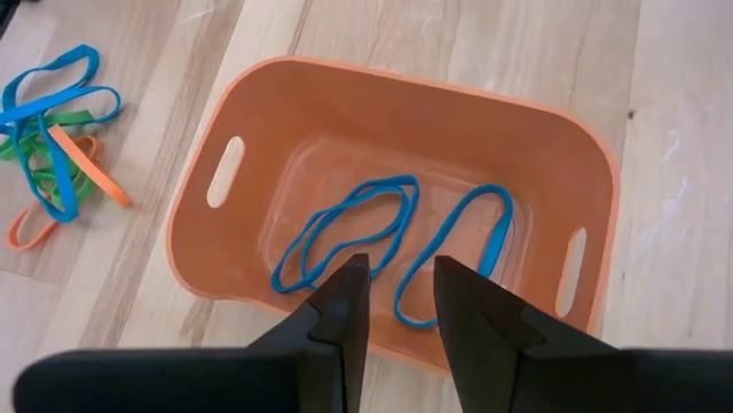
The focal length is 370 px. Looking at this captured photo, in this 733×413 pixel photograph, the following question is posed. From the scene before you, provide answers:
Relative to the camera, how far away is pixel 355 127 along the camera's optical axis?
18.6 centimetres

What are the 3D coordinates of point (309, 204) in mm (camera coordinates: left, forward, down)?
(31, 197, -2)

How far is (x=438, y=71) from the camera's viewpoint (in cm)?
20.8

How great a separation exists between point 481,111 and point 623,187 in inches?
3.56

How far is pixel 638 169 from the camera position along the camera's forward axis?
0.178 meters

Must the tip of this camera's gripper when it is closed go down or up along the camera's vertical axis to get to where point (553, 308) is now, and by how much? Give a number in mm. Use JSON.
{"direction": "down", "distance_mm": 18}

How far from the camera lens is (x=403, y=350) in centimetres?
15.2

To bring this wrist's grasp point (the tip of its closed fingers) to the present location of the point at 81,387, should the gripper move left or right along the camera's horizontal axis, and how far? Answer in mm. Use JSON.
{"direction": "left", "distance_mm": 38}

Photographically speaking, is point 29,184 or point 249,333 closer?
point 249,333

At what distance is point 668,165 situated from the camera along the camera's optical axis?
6.95 inches

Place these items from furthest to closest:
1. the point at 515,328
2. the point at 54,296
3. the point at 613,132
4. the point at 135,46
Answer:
the point at 135,46
the point at 54,296
the point at 613,132
the point at 515,328

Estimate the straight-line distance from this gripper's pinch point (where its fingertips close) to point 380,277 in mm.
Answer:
74

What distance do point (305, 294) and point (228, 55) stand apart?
15.9 cm

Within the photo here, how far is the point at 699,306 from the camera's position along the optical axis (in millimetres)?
161

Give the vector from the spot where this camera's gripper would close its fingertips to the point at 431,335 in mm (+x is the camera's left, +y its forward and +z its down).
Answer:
(-18, 60, 39)

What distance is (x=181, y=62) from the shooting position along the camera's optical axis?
0.239 meters

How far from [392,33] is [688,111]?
15.9cm

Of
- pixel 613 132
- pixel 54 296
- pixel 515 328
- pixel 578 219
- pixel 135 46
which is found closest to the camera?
pixel 515 328

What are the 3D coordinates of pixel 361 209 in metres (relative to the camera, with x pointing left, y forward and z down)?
(0.003, 0.192, 0.000)

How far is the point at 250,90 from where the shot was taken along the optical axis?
16.0cm

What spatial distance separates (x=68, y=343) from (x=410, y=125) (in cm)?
22.0

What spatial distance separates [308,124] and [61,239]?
169 mm

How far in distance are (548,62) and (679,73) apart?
63mm

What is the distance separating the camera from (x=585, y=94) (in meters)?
0.191

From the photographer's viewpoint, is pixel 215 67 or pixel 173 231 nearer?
pixel 173 231

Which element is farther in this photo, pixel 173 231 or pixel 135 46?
pixel 135 46

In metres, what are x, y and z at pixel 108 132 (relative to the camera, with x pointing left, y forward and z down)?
(0.166, 0.235, -0.049)
